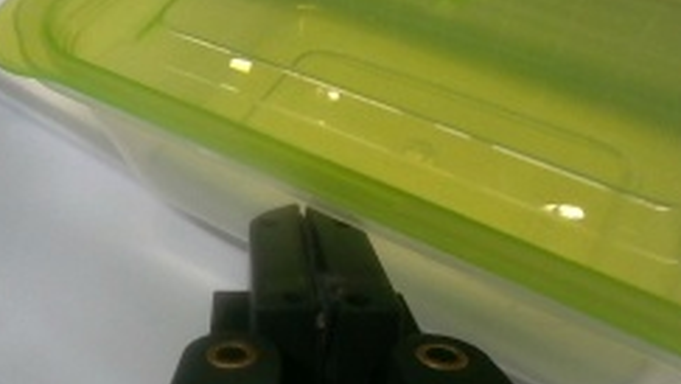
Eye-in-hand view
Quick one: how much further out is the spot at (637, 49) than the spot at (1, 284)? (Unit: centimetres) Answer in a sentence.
The spot at (637, 49) is farther by 4.2 centimeters.
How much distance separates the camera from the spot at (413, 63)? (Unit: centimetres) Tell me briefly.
Around 19.0 centimeters.
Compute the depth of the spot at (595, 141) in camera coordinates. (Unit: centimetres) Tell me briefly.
Roughly 17.4 centimeters from the viewpoint.
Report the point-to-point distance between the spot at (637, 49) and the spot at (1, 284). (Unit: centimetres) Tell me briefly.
Approximately 19.0 centimeters.
